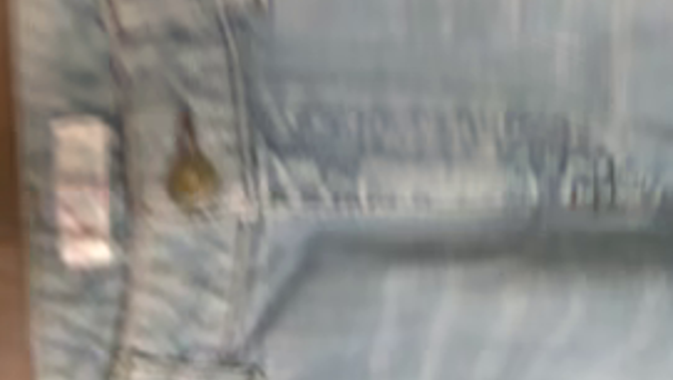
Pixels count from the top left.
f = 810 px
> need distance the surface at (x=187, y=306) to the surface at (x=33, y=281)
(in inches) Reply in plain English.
They're about 2.3 inches apart.
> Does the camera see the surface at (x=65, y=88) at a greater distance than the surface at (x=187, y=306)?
no
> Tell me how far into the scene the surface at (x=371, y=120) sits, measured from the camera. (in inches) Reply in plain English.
I'd estimate 11.6 inches.
